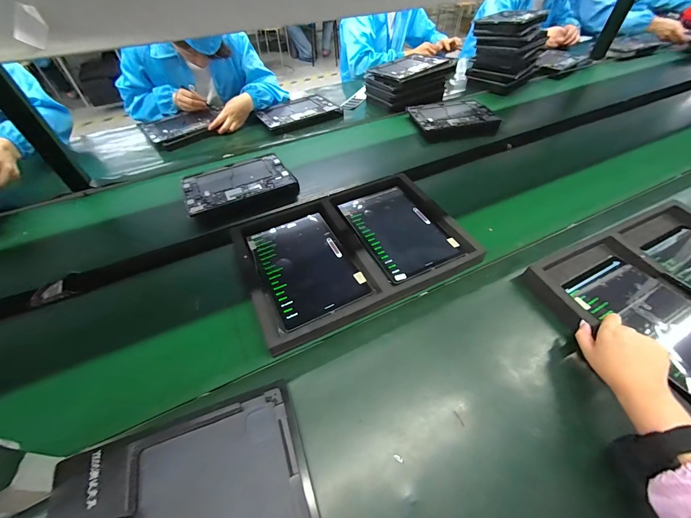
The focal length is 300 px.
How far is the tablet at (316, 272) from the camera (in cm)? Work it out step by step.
Opposite edges: (286, 222), (329, 313)
True span ≈ 19.5 cm
Span in pixels = √((329 − 286)² + (313 − 222)²) = 101 px
Distance from the camera = focal length × true span ÷ span in pixels = 300 × 19.5 ÷ 101 = 57.9 cm
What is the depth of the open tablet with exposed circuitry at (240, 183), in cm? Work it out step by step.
Opposite edges: (185, 205), (294, 176)
True span ≈ 29.0 cm
Span in pixels = √((294 − 185)² + (205 − 176)²) = 113 px
Distance from the camera = focal length × true span ÷ span in pixels = 300 × 29.0 ÷ 113 = 77.0 cm
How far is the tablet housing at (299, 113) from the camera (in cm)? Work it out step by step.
Opposite edges: (263, 124), (336, 104)
True span ≈ 25.8 cm
Span in pixels = √((336 − 263)² + (124 − 104)²) = 76 px
Distance from the camera = focal length × true span ÷ span in pixels = 300 × 25.8 ÷ 76 = 101.8 cm
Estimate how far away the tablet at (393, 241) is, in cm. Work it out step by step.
Opposite edges: (338, 205), (462, 253)
True span ≈ 28.3 cm
Span in pixels = √((462 − 338)² + (253 − 205)²) = 133 px
Distance from the camera = focal length × true span ÷ span in pixels = 300 × 28.3 ÷ 133 = 63.8 cm
